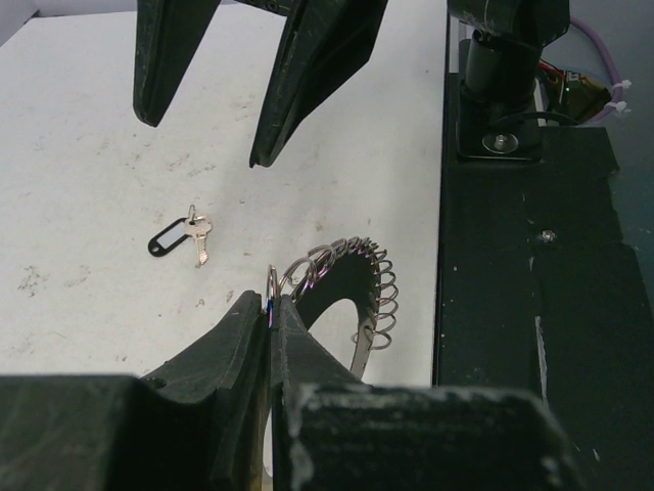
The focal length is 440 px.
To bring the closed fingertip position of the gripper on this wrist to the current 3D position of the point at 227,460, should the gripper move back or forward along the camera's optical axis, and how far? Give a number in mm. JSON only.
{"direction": "back", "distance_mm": 81}

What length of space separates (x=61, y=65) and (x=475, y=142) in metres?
0.587

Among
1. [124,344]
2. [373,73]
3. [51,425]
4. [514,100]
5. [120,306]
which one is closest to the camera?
[51,425]

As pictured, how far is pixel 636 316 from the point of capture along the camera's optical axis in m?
0.312

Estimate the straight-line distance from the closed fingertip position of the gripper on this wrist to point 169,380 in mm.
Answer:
76

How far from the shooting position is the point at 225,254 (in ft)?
1.227

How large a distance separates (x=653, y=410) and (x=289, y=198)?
29.6cm

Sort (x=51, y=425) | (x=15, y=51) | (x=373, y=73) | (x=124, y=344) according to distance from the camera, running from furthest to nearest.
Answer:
(x=15, y=51), (x=373, y=73), (x=124, y=344), (x=51, y=425)

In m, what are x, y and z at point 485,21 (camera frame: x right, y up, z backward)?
(0.128, 0.182, -0.374)

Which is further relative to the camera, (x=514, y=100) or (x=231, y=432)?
(x=514, y=100)

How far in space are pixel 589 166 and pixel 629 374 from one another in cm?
18.6

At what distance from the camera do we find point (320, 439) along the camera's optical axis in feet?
0.100

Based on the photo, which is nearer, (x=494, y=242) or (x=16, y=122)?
(x=494, y=242)

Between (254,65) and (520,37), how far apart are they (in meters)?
0.313

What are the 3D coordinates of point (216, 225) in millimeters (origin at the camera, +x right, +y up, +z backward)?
(-101, 18, -396)

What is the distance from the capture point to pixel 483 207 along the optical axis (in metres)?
0.380

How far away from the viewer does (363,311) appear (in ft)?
0.760

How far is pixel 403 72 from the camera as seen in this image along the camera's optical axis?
0.513 metres

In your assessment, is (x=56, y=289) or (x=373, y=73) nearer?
(x=56, y=289)

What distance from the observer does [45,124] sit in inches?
20.76

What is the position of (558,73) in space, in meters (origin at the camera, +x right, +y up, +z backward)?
(0.238, 0.178, -0.481)

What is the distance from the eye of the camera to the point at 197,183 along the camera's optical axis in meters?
0.432

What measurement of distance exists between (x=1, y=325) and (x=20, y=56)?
0.515 metres

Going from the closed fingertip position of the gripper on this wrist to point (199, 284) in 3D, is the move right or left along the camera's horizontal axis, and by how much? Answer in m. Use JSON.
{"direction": "left", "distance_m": 0.086}

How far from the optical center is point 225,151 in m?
0.457

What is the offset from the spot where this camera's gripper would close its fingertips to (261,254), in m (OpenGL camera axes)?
(-0.036, 0.011, -0.223)

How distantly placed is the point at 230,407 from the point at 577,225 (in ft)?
1.185
